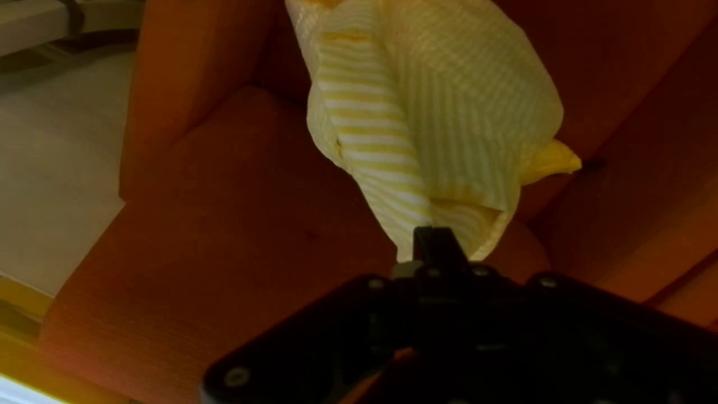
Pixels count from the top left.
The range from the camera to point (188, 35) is four hundred thirty-three millimetres.
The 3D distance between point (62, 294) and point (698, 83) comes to seven hundred seventy-three millimetres.
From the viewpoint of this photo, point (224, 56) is four hundred ninety-four millimetres away.
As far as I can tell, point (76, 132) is six hundred forty-two millimetres from the camera.
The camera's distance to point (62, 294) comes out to three hundred seventy-nine millimetres.
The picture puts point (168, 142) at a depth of five hundred two millimetres.
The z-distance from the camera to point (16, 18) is five hundred thirty-one millimetres.
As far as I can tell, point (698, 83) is five hundred thirty-nine millimetres from the camera.
